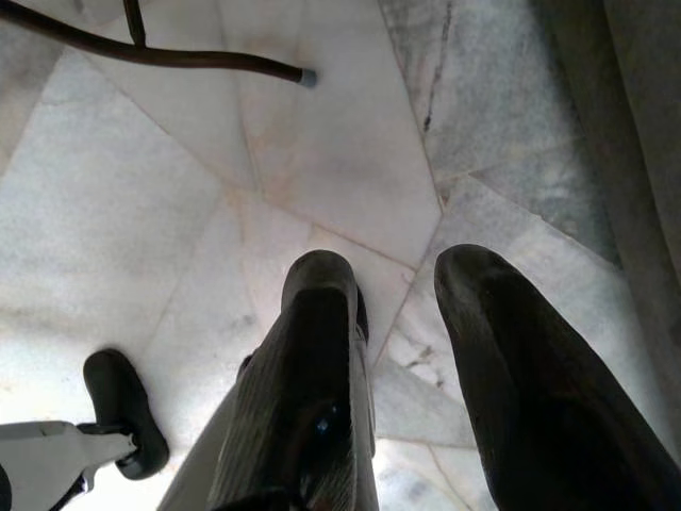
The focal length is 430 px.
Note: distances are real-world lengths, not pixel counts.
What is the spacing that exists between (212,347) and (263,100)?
1.271ft

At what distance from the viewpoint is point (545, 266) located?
0.64 metres

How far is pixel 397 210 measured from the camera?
65.0 cm

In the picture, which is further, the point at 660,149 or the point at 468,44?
the point at 468,44

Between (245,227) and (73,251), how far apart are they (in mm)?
270

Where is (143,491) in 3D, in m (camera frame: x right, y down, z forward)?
(-0.301, 0.365, 0.649)

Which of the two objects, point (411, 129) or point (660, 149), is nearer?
point (660, 149)

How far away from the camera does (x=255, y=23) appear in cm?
65.9

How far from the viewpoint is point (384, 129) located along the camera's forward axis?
65.3cm

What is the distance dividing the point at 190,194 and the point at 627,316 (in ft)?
2.25

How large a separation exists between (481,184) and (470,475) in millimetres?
441

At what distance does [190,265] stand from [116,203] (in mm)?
151

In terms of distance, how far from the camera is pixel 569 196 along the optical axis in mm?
641

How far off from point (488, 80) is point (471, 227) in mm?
225

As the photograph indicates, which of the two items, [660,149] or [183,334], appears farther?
[183,334]

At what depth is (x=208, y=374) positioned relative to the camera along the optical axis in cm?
66.1

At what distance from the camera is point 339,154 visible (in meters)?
0.66

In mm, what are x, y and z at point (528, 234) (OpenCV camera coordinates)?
(282, -24, 644)

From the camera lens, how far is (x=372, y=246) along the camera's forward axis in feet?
2.14

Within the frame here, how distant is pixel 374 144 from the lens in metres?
0.65

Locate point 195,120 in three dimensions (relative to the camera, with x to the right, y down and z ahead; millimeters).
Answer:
(-224, -200, 660)
